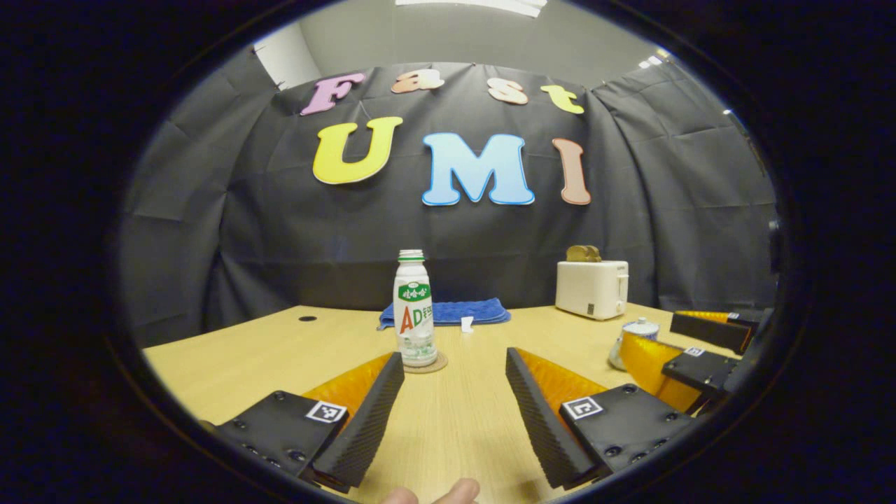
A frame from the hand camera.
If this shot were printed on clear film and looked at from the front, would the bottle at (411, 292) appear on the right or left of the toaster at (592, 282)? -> Left
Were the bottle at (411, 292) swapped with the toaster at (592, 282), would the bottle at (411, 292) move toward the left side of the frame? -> No
